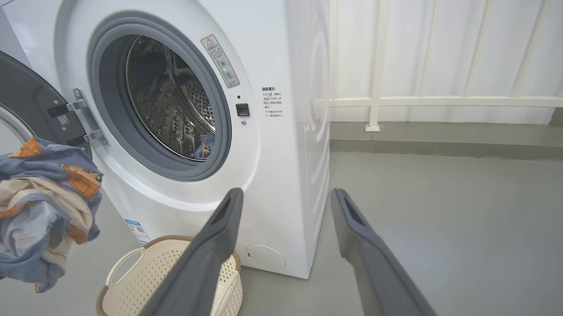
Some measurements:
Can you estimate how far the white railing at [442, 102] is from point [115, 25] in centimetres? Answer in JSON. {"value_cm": 118.1}
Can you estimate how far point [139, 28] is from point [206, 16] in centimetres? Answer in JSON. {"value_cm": 12.9}
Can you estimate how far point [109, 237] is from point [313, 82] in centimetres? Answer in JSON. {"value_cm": 90.7}
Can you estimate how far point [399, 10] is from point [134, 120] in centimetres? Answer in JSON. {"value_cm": 104.2}
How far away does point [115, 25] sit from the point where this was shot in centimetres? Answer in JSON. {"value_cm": 35.3}
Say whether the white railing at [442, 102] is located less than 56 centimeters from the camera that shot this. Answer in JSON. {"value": false}
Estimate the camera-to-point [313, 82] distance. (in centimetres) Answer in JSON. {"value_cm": 44.0}
